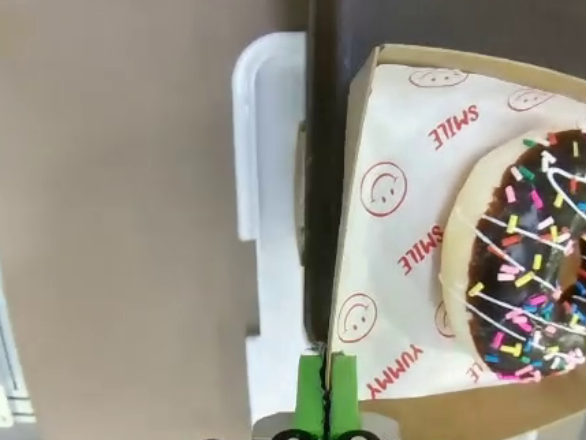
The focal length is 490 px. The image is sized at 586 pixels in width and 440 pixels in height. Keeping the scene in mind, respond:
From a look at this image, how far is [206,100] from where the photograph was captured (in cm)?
43.1

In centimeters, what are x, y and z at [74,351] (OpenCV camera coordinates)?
(-22.9, 13.5, 47.1)

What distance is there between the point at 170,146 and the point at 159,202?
0.174 ft

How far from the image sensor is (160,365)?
48.6cm

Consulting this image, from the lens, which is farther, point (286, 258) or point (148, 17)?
point (286, 258)

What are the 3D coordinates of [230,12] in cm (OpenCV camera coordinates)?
(-5.6, -18.5, 41.5)

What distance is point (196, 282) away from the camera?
47.0 cm

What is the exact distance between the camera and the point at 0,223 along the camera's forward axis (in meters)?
0.431

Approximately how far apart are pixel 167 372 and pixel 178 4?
36.1 centimetres

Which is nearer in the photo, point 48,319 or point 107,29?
point 107,29

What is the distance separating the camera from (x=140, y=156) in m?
0.436

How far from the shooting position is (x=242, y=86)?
1.338 feet

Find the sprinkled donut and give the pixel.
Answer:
(559,257)

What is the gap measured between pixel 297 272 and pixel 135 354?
0.615 feet

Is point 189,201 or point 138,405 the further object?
point 138,405

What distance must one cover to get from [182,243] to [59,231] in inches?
4.82

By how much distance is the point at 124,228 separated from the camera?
0.449 m

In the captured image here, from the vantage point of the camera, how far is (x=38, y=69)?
404 millimetres
